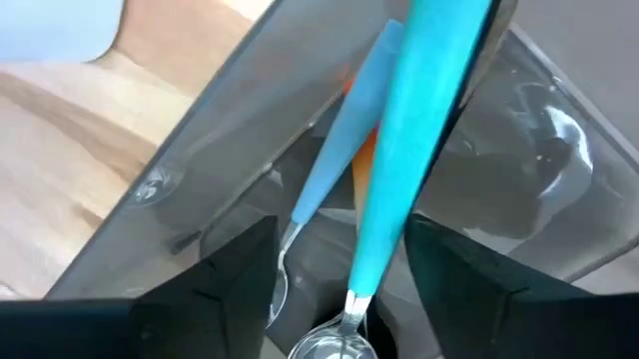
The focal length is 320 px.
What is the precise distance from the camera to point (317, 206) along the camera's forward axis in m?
0.141

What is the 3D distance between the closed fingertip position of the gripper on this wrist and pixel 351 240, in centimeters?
3.9

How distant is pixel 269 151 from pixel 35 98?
13.5 cm

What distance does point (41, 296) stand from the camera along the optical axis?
0.670ft

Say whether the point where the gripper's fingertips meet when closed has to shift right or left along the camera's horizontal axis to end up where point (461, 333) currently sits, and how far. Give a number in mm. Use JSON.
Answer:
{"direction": "right", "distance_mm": 22}

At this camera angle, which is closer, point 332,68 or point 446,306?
point 446,306

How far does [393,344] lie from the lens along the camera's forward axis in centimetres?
15.2

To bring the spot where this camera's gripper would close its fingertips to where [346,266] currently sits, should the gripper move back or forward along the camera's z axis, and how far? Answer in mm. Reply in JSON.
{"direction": "forward", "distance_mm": 40}

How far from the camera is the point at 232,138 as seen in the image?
0.503 feet

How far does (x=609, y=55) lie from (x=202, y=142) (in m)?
0.167

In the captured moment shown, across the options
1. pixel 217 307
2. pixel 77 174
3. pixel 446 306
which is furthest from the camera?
pixel 77 174

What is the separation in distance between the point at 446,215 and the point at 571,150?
2.05 inches

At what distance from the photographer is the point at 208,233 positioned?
0.548 ft

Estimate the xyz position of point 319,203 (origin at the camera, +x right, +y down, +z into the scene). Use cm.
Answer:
(0.1, 1.1, 14.3)

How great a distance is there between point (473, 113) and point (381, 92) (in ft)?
0.134

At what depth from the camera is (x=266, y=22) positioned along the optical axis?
5.47 inches

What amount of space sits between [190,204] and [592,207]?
0.177 meters

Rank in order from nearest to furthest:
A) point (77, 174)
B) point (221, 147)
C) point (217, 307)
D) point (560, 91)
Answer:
1. point (217, 307)
2. point (560, 91)
3. point (221, 147)
4. point (77, 174)

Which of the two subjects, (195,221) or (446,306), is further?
(195,221)

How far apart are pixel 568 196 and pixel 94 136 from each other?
0.731ft

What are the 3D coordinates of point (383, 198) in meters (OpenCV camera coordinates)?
(0.019, 0.006, 0.091)

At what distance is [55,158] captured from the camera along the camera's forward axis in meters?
0.179

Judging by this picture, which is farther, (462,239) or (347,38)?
(347,38)

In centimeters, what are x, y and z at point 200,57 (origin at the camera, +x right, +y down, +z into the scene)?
(-5.4, -5.5, 14.9)

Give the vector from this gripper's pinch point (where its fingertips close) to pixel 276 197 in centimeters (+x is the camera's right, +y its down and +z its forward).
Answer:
(-3.0, -0.9, 4.2)

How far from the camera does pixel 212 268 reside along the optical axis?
0.069 m

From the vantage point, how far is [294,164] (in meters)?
0.146
